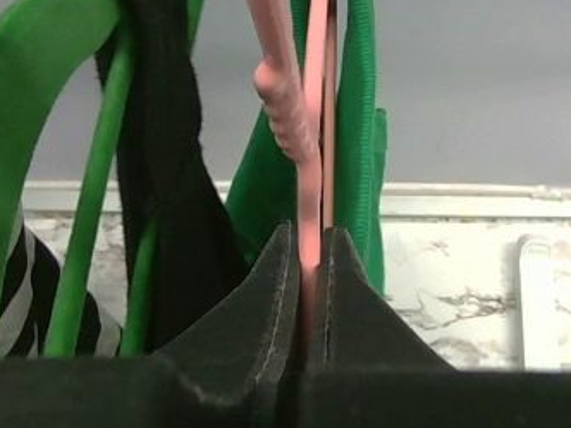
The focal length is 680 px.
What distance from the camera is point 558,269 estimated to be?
0.58 m

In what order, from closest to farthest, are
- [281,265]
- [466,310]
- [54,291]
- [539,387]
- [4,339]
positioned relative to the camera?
1. [539,387]
2. [281,265]
3. [4,339]
4. [54,291]
5. [466,310]

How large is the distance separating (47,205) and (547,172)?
1.507 ft

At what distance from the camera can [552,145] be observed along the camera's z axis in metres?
0.56

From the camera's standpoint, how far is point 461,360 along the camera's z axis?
1.811ft

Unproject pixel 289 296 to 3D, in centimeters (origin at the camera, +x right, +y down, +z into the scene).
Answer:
(0.1, 1.2, 10.2)

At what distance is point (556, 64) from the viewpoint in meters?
0.47

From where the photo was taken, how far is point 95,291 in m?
0.59

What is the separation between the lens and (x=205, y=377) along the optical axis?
7.4 cm

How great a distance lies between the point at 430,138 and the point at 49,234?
1.139 feet

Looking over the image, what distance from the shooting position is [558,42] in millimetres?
448

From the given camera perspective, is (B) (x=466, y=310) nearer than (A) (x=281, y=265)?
No

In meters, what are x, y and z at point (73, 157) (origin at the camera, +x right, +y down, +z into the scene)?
(-0.188, -0.052, 0.614)

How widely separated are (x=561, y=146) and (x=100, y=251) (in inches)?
16.25

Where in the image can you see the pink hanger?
(315, 124)

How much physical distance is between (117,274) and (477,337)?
0.31m

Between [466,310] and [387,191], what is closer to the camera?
[466,310]

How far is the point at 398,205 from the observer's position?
2.027 feet
